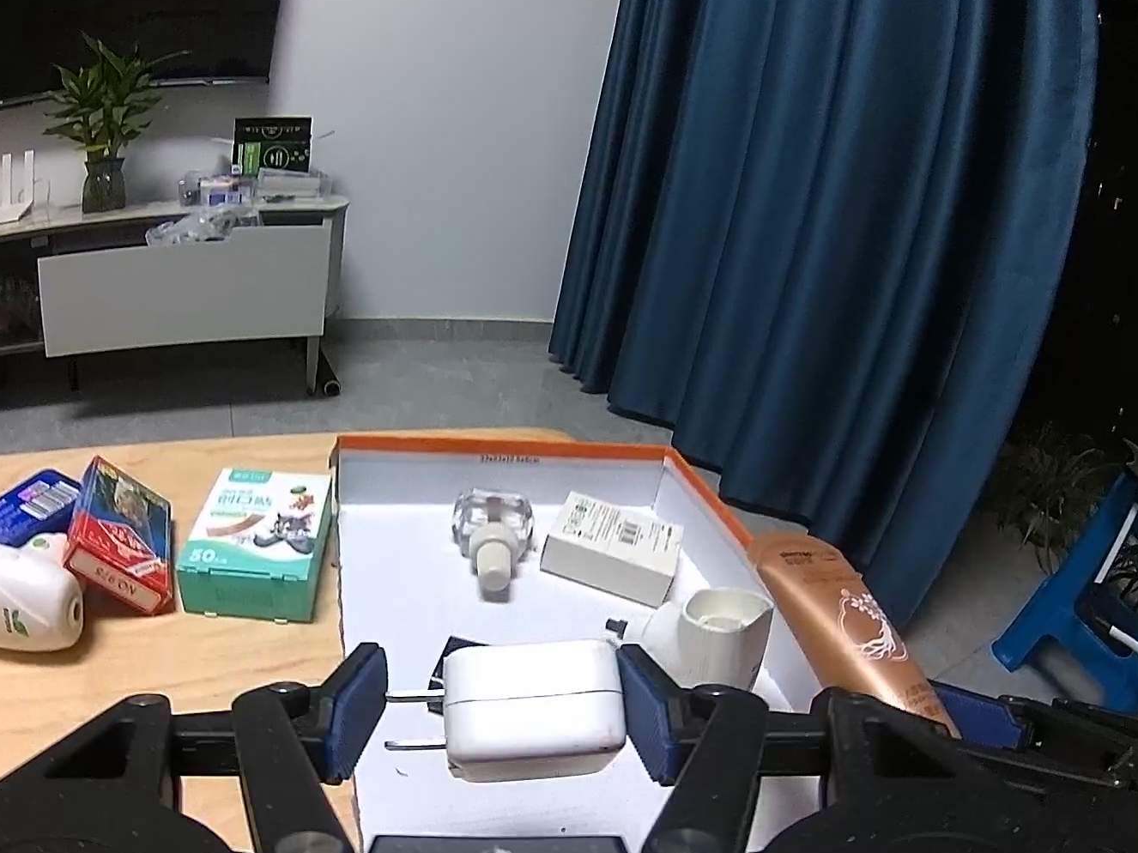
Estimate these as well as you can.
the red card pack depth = 28.8 centimeters
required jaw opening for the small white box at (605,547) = 7.3 centimeters
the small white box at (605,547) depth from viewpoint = 35.5 centimeters
